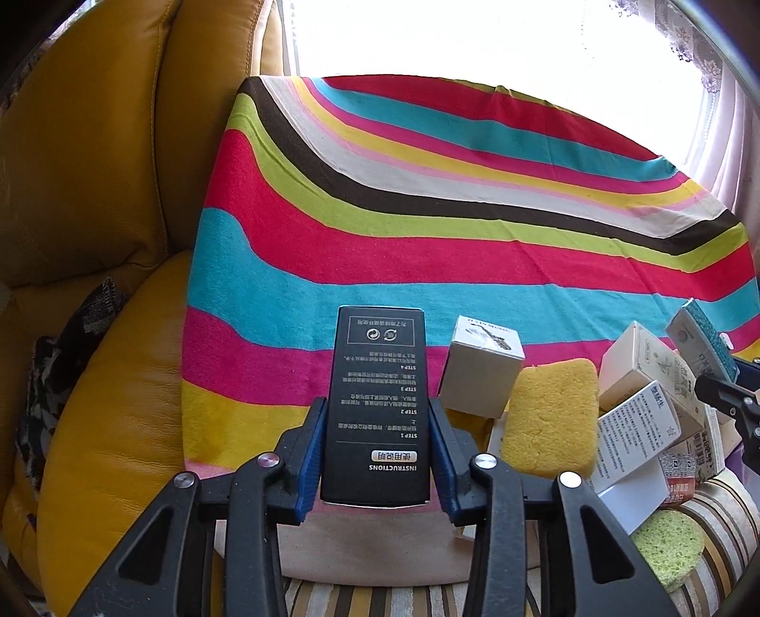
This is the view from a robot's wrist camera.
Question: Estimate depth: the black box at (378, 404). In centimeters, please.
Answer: About 10.3 centimeters.

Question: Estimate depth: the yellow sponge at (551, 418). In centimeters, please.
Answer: About 11.4 centimeters.

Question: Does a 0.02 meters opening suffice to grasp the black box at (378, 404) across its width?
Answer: No.

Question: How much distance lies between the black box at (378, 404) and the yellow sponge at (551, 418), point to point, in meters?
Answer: About 0.083 meters.

